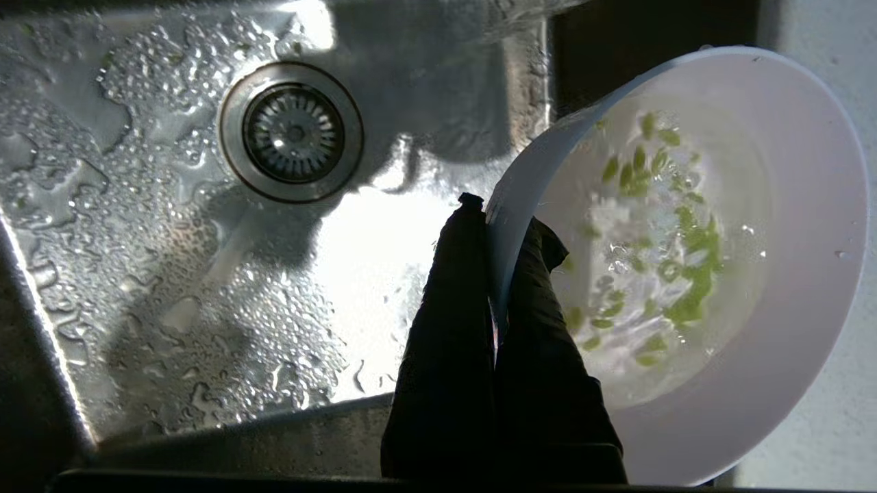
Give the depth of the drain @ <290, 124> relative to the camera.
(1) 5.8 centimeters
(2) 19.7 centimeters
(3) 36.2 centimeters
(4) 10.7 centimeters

3

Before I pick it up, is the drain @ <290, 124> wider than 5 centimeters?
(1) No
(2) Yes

2

